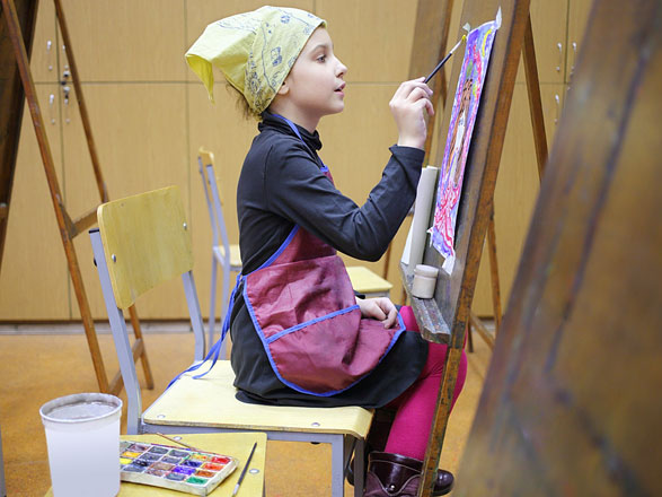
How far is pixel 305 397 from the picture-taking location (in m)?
1.20

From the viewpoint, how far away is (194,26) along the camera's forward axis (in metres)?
3.25

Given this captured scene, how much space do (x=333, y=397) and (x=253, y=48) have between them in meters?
0.66

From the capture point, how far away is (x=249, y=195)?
1.25m

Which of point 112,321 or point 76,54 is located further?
point 76,54

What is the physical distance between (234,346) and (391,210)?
373 millimetres

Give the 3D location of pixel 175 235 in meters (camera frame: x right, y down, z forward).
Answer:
(-0.31, -0.03, 1.43)

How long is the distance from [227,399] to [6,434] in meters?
1.33

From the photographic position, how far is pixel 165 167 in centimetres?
331

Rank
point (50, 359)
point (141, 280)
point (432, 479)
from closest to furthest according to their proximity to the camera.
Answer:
point (432, 479) < point (141, 280) < point (50, 359)

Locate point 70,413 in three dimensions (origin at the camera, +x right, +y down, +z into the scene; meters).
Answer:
(-0.30, 0.19, 0.83)

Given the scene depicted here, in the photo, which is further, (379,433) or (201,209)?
(201,209)

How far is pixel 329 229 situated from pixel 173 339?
89.3 inches

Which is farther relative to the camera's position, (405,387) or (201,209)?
(201,209)

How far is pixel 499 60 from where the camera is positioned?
95 cm

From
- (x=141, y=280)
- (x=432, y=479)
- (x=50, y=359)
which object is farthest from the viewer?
(x=50, y=359)

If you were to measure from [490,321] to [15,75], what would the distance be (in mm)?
2346

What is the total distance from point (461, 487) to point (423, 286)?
1.00 m

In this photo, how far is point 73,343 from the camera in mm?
3216

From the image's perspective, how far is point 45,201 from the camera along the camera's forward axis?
3289 mm

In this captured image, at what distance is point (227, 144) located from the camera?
332 centimetres

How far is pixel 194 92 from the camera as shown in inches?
130

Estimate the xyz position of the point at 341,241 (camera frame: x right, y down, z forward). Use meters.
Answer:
(0.02, -0.01, 1.17)
